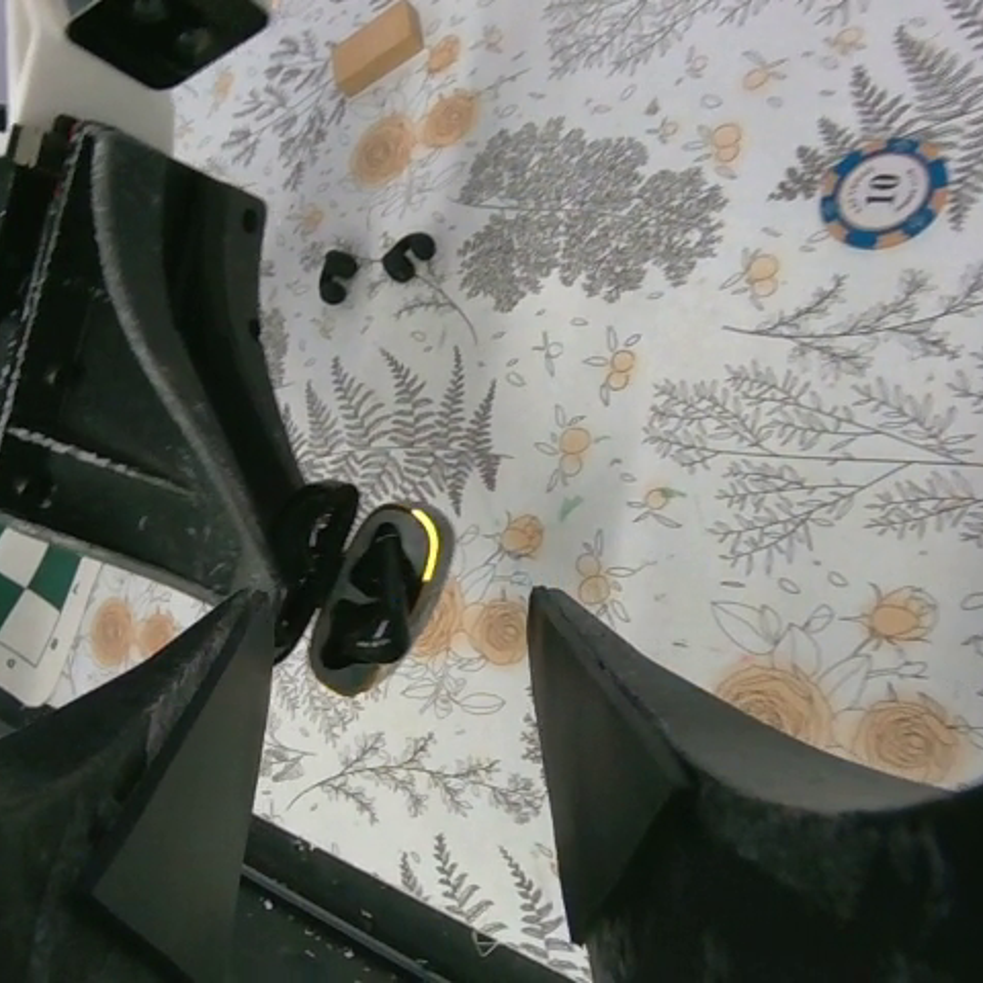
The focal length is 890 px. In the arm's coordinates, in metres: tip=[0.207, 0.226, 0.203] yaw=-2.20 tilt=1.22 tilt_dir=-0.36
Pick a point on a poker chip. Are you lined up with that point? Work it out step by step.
Poker chip: pixel (885, 185)
Spot straight below the gripper: (747, 668)
Error right in the picture ≈ 0.065 m
Error up in the picture ≈ 0.162 m
Picture right, in the arm's axes = (cos(yaw), sin(yaw)) = (cos(-2.20), sin(-2.20)) = (-0.589, -0.808)
Picture up, in the arm's axes = (-sin(yaw), cos(yaw)) = (0.808, -0.589)
Move = error right * picture right + error up * picture up = 0.065 * (-0.589, -0.808) + 0.162 * (0.808, -0.589) = (0.093, -0.148) m
Target = tip + move = (0.207, 0.226) + (0.093, -0.148) = (0.300, 0.078) m
Distance to move = sqrt(0.093^2 + (-0.148)^2) = 0.175 m
Lined up (within 0.02 m)? 0.175 >= 0.02, so no
